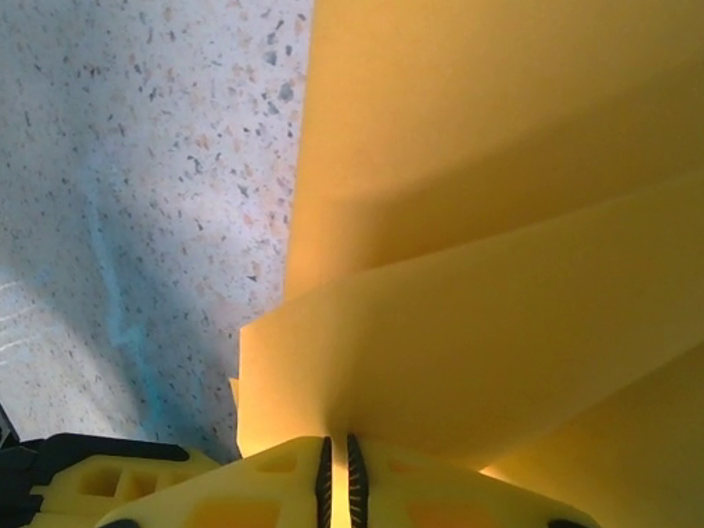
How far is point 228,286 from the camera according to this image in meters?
0.13

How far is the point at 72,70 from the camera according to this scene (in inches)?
6.14

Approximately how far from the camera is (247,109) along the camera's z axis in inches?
4.29

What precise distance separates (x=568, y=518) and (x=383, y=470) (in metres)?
0.02

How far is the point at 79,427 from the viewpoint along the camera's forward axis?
26.7cm

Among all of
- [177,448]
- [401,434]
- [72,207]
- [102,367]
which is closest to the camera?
[401,434]

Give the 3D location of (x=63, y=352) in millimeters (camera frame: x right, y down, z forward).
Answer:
(-135, 41, 247)

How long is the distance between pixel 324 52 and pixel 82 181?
0.12 meters

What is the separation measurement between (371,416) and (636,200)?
4.9 centimetres

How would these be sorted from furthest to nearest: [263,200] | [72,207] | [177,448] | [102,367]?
[102,367] > [72,207] > [177,448] > [263,200]

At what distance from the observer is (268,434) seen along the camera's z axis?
0.10m

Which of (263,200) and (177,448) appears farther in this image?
(177,448)

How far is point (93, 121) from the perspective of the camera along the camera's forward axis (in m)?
0.16

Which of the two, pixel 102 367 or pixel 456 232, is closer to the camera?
pixel 456 232

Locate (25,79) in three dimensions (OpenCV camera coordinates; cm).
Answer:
(-11.3, -6.4, 18.2)

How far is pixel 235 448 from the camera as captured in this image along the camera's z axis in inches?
6.20

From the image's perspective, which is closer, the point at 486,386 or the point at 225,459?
the point at 486,386

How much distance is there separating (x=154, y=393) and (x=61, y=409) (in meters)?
0.13

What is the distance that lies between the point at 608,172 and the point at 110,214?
0.15m

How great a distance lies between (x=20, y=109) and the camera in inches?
7.61

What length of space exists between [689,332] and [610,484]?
0.03 m

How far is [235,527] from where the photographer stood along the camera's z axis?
0.227ft

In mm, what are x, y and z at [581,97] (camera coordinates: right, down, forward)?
(28, -20, 67)
